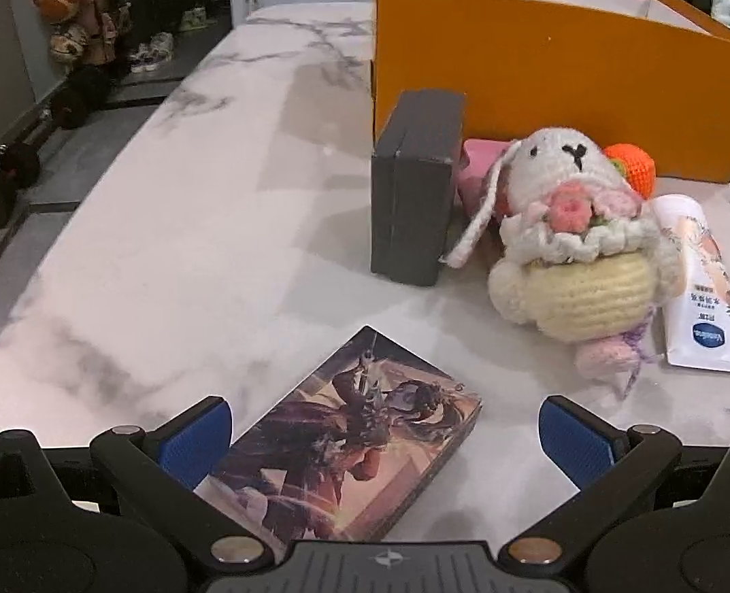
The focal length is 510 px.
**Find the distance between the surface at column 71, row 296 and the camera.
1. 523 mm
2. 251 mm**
2

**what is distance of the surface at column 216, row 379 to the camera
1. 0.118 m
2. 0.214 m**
2

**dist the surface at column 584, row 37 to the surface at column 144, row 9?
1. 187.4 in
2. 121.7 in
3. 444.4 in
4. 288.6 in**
2

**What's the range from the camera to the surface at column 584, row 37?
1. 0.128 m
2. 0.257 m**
2

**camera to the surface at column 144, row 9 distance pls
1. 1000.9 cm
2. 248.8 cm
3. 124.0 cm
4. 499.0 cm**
2

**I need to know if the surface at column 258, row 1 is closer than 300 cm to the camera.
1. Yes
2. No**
1

